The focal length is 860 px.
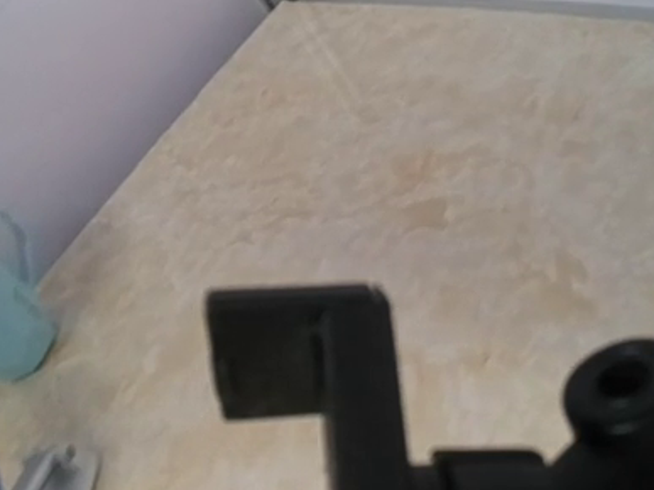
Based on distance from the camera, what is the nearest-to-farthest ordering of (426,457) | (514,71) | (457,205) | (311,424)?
1. (426,457)
2. (311,424)
3. (457,205)
4. (514,71)

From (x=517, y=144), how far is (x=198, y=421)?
268 millimetres

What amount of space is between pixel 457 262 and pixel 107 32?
1.443 ft

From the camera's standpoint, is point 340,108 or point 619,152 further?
point 340,108

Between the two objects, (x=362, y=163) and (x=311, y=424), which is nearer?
(x=311, y=424)

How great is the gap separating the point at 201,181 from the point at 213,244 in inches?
3.24

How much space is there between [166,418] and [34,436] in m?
0.13

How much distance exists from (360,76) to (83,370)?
314 millimetres

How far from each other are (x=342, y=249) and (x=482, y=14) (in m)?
0.23

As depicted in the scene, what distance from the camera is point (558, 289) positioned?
1.504ft

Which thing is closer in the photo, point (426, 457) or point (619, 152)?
point (426, 457)

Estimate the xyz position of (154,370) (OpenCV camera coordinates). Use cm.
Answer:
(-11.8, 8.6, 58.0)

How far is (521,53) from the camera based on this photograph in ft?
1.98

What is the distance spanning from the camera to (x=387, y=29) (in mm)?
709

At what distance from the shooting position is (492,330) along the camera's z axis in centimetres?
46.3

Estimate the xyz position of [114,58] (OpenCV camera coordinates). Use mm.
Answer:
(-198, -176, 787)

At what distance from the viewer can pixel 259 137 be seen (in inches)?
27.56

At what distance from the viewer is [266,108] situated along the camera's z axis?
724mm

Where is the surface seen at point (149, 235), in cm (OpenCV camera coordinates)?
(-14.4, -0.8, 69.1)

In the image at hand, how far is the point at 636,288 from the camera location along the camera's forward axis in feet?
1.42

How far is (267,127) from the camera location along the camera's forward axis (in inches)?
27.70

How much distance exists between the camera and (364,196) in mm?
587

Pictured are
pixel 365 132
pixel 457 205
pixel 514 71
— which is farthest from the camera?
pixel 365 132
